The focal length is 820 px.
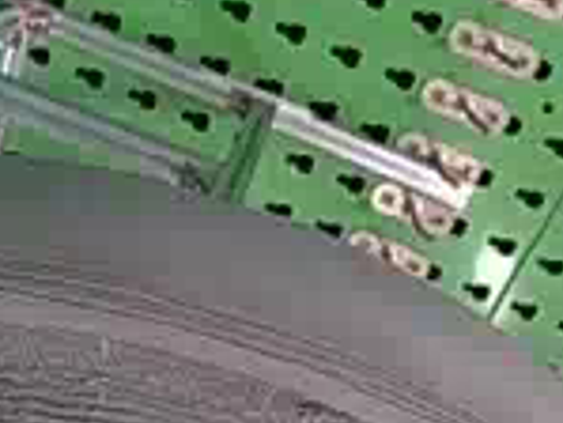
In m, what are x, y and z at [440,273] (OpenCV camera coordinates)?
(0.147, 0.059, 0.766)

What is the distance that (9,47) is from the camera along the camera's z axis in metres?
0.705

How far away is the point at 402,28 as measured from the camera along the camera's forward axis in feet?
2.292

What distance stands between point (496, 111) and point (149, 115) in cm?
30.1

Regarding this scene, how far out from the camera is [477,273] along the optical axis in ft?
2.500

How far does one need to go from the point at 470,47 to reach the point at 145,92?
0.914 ft

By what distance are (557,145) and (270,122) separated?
0.258 metres

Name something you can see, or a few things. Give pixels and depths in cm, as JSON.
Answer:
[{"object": "metal stand", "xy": [88, 137], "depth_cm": 49.3}]

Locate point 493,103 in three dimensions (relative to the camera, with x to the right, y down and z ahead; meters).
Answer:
(0.178, -0.089, 0.713)

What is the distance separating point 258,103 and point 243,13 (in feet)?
0.292

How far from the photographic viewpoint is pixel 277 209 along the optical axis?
76.1 centimetres

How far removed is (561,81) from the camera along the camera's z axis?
0.704 m

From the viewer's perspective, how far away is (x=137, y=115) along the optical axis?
73.6 cm

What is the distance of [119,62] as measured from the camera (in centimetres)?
70.0

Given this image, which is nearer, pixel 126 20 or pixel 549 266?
pixel 126 20

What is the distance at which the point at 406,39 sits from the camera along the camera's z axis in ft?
2.301
